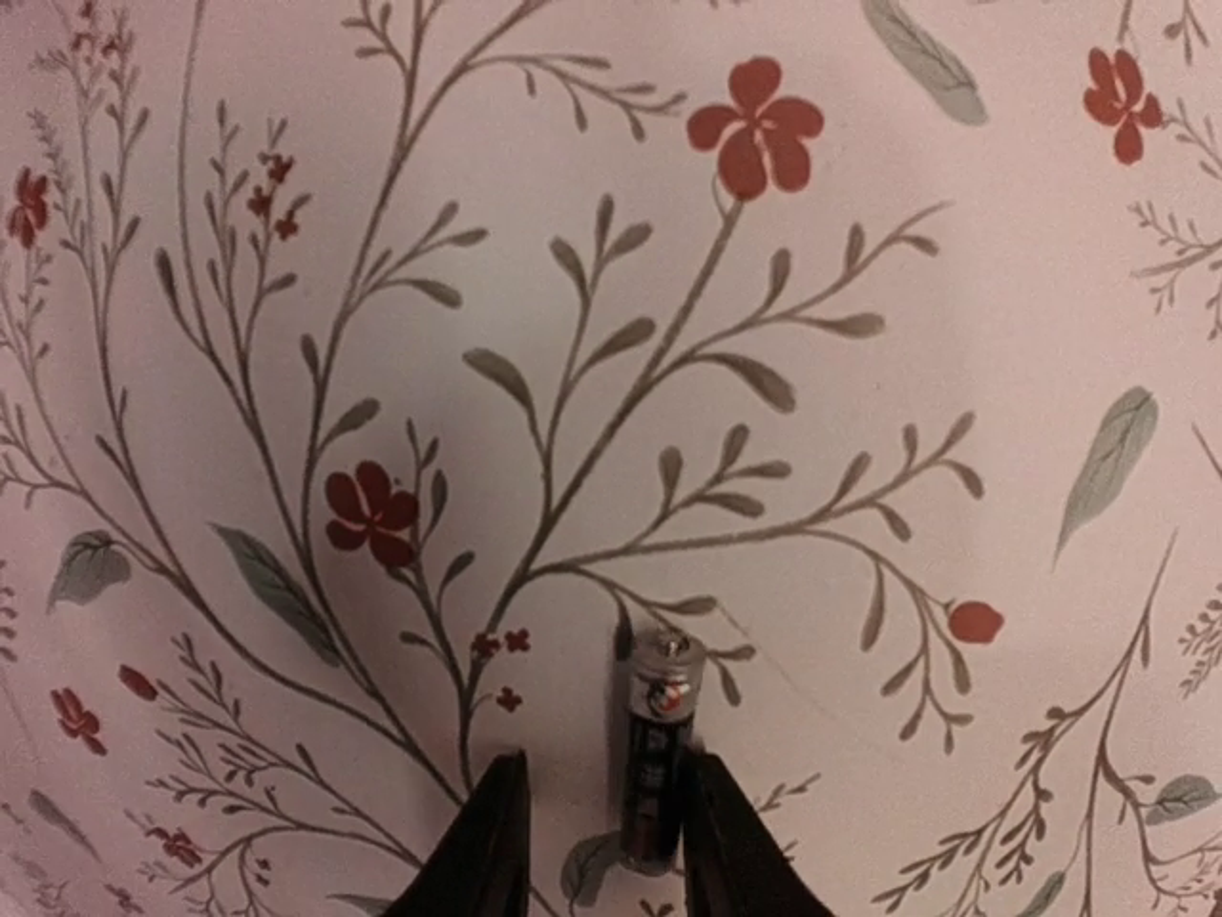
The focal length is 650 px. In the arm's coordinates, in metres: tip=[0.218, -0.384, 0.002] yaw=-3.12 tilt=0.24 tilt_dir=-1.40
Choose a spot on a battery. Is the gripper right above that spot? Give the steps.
Battery: pixel (669, 658)
Going straight down, the gripper lands at: (608, 777)
Gap right in the image: about 0.009 m
Gap up in the image: about 0.025 m
Image right, in the arm's axes = (cos(yaw), sin(yaw)) = (cos(-3.12), sin(-3.12)) = (-1.000, -0.022)
Image up, in the arm's axes = (-sin(yaw), cos(yaw)) = (0.022, -1.000)
Move = gap right * image right + gap up * image up = 0.009 * (-1.000, -0.022) + 0.025 * (0.022, -1.000) = (-0.008, -0.025) m
Target = tip + move = (0.218, -0.384) + (-0.008, -0.025) = (0.210, -0.409) m
Distance to move = sqrt((-0.008)^2 + (-0.025)^2) = 0.026 m
Lined up (within 0.02 m)? 0.026 >= 0.02, so no
